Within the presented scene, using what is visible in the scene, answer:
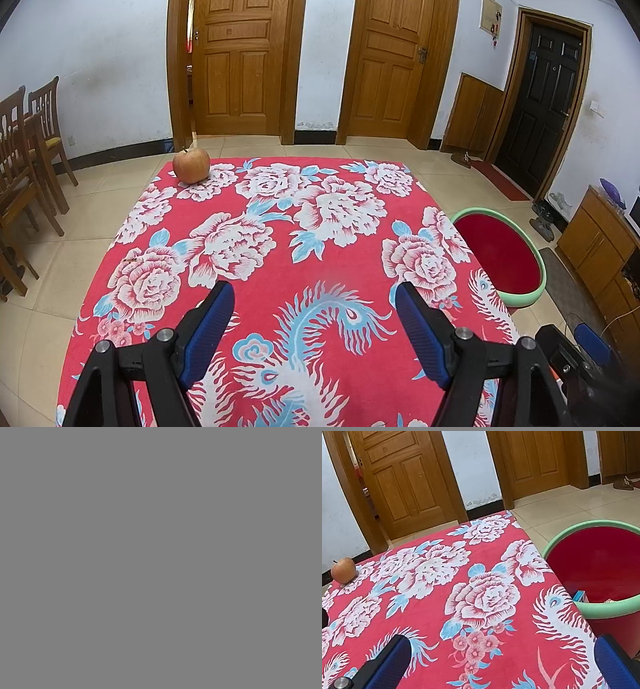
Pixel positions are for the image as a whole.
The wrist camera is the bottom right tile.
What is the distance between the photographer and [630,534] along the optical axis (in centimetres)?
37.2

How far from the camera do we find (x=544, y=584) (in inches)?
12.00

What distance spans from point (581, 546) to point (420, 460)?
189.0cm

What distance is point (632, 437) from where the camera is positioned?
1.832m

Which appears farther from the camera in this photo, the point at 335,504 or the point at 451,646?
the point at 335,504

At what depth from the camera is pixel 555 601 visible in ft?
0.894

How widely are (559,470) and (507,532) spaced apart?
215.5cm

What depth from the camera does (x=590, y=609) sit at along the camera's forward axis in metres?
0.260

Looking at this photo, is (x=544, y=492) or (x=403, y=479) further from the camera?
(x=544, y=492)

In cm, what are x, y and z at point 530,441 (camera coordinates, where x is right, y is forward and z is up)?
(47.9, 201.0, 122.0)

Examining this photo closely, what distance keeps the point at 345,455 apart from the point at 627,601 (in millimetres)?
2214

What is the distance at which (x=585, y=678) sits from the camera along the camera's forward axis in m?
0.175

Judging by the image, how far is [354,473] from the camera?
1748mm

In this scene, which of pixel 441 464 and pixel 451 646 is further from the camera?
pixel 441 464

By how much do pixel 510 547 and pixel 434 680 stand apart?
0.893 ft

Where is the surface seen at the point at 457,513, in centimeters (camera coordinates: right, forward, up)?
(-21.8, 202.9, 42.4)

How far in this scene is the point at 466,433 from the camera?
5.457ft

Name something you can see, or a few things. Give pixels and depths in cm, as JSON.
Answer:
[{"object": "red bucket", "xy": [610, 571], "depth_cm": 45.2}]
